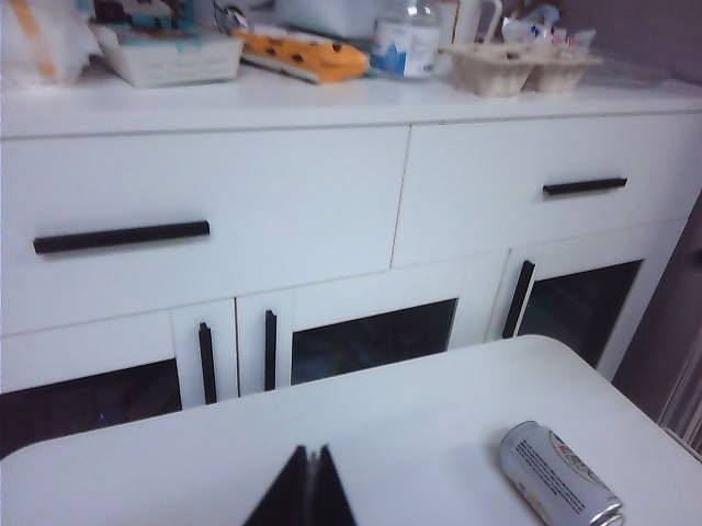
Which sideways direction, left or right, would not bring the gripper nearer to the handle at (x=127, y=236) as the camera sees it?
right

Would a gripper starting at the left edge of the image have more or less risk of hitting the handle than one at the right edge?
more

